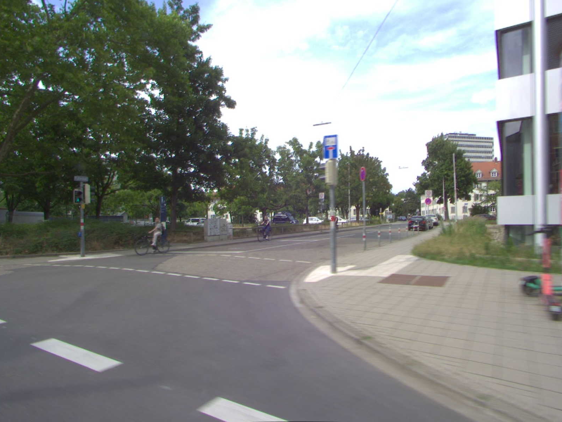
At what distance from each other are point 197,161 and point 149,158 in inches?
154

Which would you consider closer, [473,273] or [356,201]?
[473,273]

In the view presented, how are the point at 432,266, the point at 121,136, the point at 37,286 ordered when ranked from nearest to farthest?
the point at 37,286 → the point at 432,266 → the point at 121,136

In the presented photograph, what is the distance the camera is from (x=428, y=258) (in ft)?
35.4

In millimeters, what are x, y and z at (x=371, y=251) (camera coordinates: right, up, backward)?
(3871, -1660, -14586)

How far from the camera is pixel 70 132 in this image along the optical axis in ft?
69.6

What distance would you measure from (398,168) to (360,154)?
20.5ft

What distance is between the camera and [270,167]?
111ft

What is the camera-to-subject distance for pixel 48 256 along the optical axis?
15.8 metres

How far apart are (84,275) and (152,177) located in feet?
52.3

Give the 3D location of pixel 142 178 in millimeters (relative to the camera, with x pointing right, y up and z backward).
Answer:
(-10060, 2280, -25575)

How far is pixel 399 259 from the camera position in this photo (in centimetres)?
1143

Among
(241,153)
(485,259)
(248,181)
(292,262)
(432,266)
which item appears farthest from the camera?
(248,181)

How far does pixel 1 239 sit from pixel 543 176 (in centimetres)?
2184

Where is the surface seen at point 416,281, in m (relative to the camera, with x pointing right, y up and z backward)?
(3.05, -1.53, -7.61)

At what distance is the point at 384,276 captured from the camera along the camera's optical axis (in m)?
8.37

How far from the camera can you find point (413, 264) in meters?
10.0

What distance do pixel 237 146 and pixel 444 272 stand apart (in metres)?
18.9

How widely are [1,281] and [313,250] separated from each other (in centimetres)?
1106

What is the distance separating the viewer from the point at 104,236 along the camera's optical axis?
710 inches

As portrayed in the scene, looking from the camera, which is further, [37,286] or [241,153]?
[241,153]

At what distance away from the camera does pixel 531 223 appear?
548 inches
